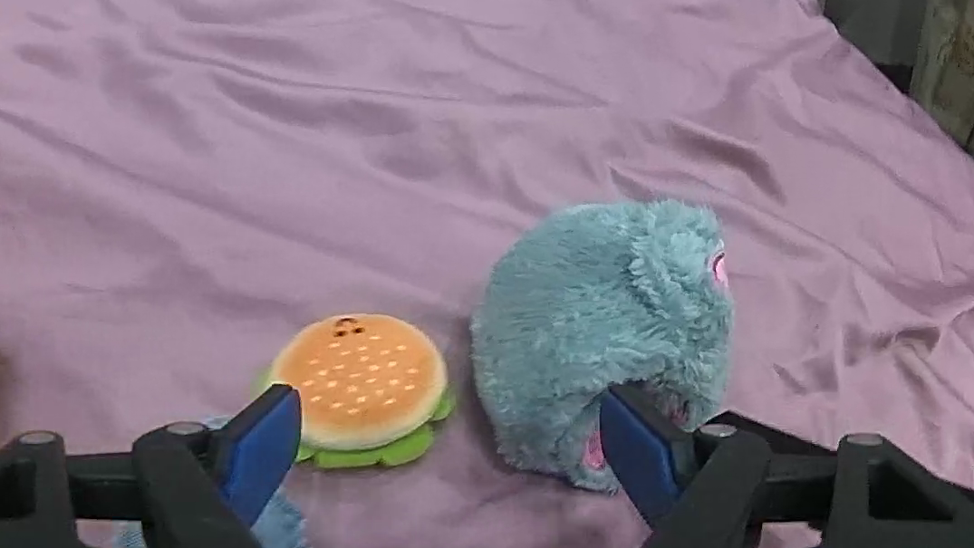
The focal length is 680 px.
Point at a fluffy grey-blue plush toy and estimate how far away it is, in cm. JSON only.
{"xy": [603, 296], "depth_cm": 18.6}
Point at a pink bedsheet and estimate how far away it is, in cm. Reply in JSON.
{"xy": [281, 67], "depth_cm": 30.3}
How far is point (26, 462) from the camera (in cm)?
7.9
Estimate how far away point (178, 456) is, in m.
0.087
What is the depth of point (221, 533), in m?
0.069
